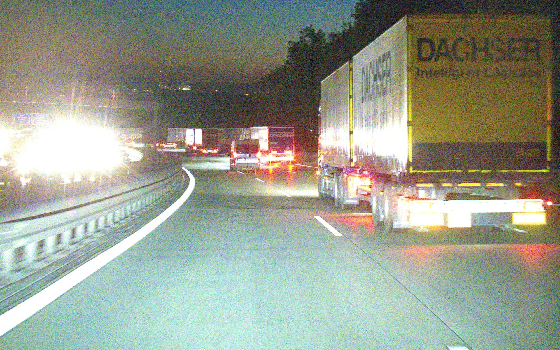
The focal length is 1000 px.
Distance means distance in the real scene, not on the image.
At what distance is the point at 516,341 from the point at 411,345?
908 mm

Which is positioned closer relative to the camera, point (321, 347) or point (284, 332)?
point (321, 347)

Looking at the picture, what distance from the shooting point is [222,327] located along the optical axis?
9.15 m

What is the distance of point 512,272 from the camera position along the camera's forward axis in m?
13.2

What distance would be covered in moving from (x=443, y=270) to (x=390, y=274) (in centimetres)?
88

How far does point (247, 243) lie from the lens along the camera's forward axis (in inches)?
702

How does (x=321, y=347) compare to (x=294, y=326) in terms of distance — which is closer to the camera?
(x=321, y=347)

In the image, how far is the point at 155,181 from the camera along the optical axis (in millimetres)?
28002

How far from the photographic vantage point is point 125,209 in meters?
21.2

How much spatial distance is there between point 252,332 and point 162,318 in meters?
1.16

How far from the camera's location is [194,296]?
10982mm

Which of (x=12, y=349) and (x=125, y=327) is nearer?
(x=12, y=349)

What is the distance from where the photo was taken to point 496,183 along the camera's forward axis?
16.8 meters

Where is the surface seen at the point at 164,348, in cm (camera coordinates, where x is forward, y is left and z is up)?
(802, 91, -141)

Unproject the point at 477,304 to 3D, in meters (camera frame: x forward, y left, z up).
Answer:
(10.41, -2.08, -1.38)

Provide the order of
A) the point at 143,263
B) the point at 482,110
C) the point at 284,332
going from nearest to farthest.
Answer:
the point at 284,332, the point at 143,263, the point at 482,110

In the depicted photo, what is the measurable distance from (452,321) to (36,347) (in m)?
3.79

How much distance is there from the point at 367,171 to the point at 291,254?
9.26 meters

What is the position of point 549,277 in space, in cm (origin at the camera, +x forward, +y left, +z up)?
(1274, -346, -134)

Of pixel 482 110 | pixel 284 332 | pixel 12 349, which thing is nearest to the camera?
pixel 12 349

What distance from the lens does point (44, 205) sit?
1339 cm

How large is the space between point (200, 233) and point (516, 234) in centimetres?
621

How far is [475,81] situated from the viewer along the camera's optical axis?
635 inches
